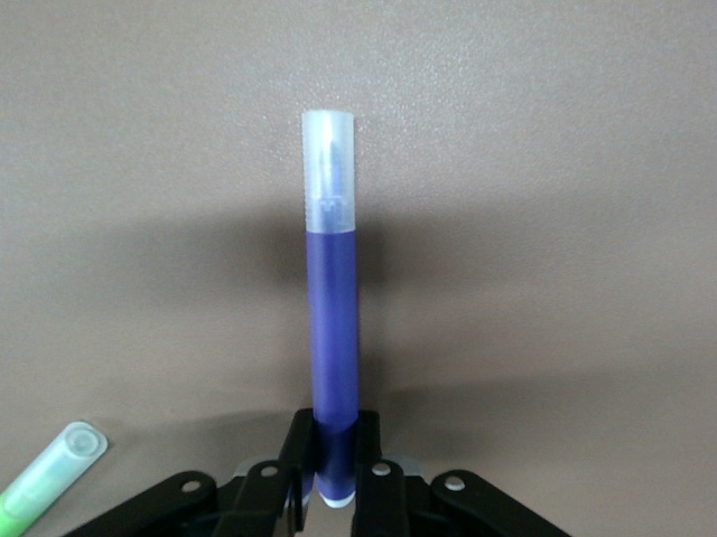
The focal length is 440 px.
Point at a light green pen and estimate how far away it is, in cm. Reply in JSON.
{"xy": [52, 481], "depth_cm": 15.1}
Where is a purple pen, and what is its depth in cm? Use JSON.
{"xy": [332, 336], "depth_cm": 13.2}
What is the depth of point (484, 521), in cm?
9.5
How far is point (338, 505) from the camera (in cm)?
14.7
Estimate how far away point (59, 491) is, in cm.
15.3
